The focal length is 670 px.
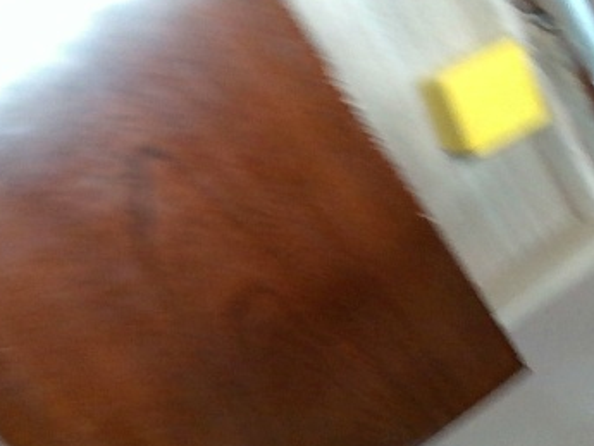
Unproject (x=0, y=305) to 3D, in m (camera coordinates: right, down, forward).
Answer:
(-0.149, 0.041, 0.324)

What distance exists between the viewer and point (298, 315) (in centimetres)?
35.5

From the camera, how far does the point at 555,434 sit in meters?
0.642

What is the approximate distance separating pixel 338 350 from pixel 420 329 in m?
0.047

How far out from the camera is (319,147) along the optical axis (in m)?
0.341

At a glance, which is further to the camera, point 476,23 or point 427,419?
point 476,23

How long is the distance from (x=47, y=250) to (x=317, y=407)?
168 millimetres

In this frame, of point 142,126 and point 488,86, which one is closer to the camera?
point 142,126

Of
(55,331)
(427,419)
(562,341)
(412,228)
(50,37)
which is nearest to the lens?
(50,37)

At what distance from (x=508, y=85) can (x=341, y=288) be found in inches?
6.45

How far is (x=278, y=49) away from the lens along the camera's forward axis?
12.97 inches

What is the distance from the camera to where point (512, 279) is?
562 mm

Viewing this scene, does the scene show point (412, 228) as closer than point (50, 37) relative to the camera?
No

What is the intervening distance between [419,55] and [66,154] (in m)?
0.232

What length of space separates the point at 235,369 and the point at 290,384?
1.27 inches

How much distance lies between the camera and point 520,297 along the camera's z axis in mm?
566

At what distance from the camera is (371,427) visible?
375mm

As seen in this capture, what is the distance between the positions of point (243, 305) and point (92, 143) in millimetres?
111

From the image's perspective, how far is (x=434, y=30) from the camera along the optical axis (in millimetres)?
435

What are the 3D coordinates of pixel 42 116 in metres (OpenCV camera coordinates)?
(-0.121, -0.050, 0.314)

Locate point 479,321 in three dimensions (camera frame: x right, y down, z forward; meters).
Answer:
(0.101, 0.055, 0.374)

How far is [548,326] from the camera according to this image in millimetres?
619

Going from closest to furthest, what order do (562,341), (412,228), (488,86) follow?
(412,228) < (488,86) < (562,341)
